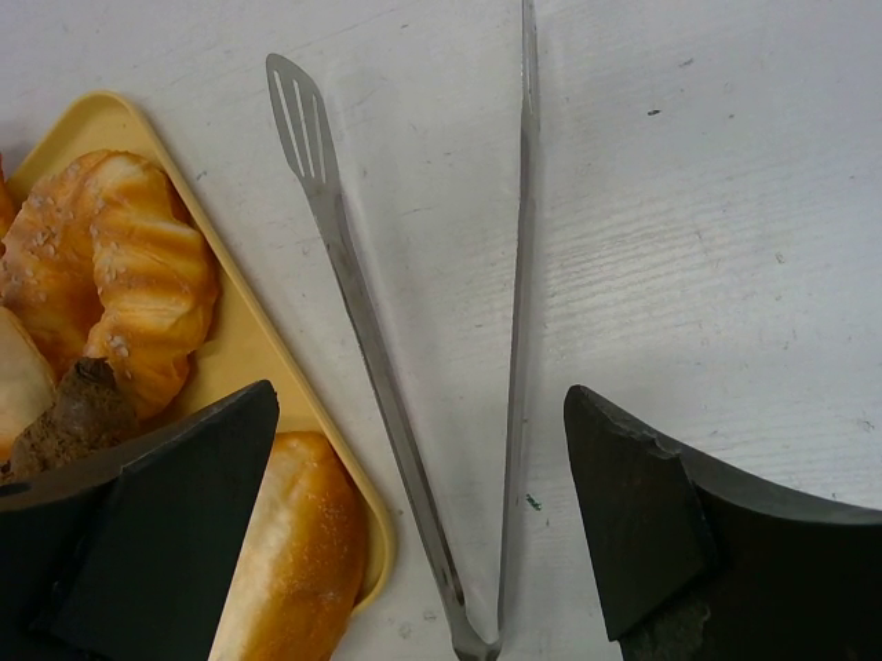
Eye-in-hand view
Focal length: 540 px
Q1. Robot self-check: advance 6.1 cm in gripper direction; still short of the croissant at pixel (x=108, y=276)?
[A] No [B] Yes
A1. [B]

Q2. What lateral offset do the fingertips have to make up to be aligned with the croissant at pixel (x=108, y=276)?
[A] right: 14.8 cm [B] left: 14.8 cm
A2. [B]

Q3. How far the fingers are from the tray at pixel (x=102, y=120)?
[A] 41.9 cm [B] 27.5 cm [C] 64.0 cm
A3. [B]

